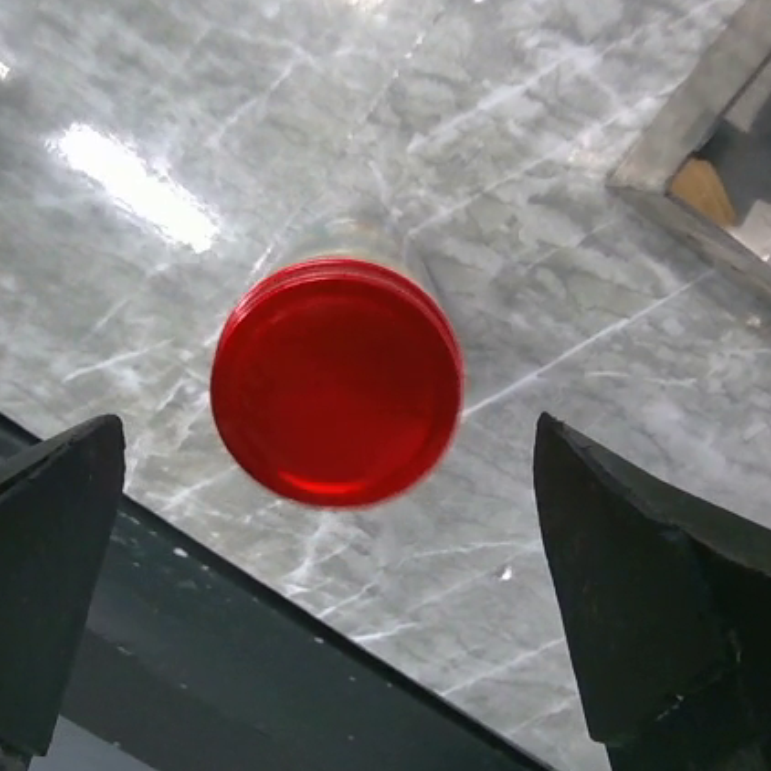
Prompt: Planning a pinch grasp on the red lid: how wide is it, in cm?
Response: 6.0 centimetres

